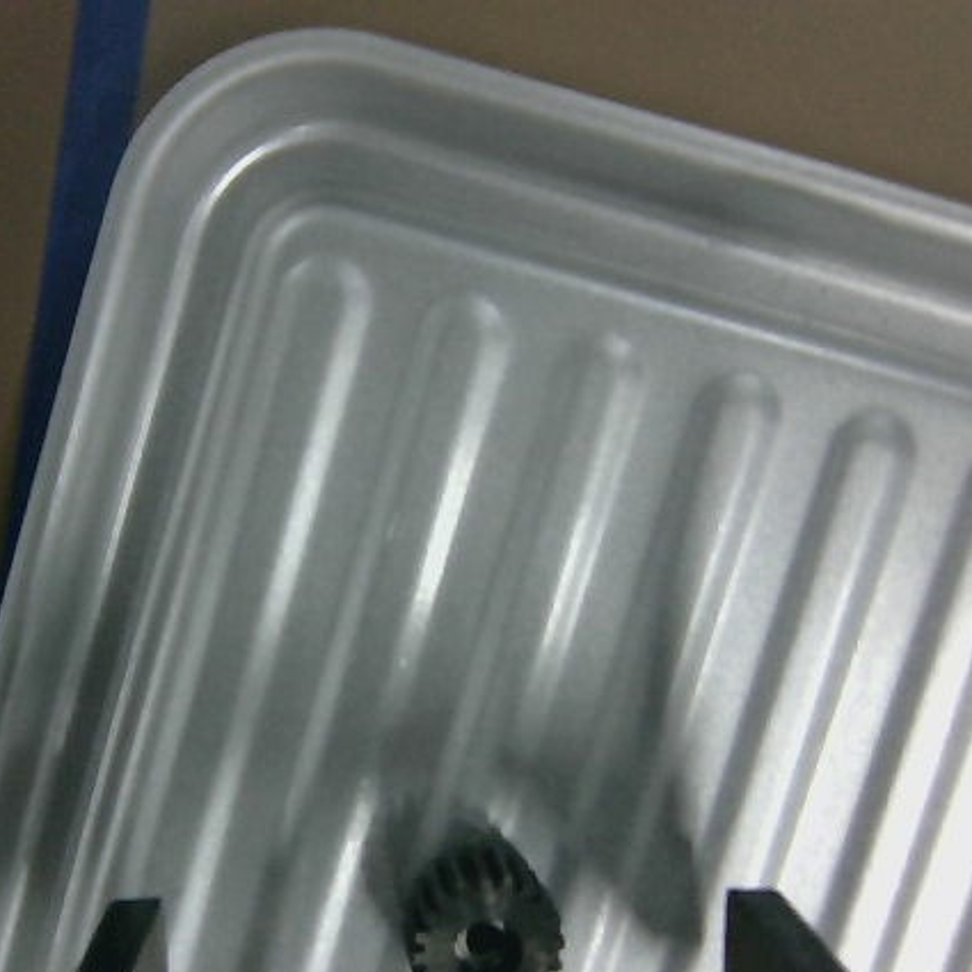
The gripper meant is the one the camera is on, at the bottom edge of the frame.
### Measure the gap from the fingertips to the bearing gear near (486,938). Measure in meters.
0.01 meters

